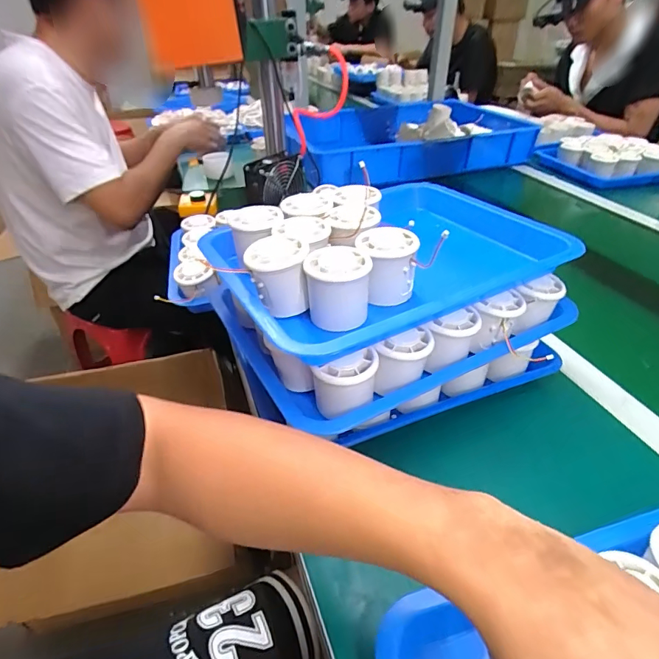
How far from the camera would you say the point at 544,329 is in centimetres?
45.0

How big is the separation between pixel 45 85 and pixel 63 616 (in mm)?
901

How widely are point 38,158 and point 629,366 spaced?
134.2 cm

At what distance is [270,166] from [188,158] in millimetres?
408

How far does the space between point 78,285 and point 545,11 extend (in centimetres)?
167.8

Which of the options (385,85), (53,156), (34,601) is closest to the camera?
(34,601)

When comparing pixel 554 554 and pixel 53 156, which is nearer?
pixel 554 554

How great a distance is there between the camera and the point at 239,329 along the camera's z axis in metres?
0.504

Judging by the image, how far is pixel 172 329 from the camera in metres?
1.179

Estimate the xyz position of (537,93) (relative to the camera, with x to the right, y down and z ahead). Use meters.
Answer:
(0.676, -0.765, 1.437)

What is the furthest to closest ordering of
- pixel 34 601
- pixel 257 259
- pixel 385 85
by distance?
pixel 385 85 → pixel 34 601 → pixel 257 259

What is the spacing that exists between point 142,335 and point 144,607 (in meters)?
0.655

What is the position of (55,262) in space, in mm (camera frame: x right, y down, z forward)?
(-614, -150, 992)

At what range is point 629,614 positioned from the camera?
0.183m

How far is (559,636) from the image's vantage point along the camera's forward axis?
0.577 ft

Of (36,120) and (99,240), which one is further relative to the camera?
(99,240)

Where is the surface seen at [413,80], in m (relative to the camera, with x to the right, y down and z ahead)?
(0.383, -1.139, 2.026)

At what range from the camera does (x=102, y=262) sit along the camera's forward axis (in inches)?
39.96

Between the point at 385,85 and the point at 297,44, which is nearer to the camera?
the point at 297,44

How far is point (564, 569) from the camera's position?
19.2 centimetres

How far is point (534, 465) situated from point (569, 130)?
1.185 metres

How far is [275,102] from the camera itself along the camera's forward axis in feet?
3.352

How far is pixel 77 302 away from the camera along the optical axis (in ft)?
3.473
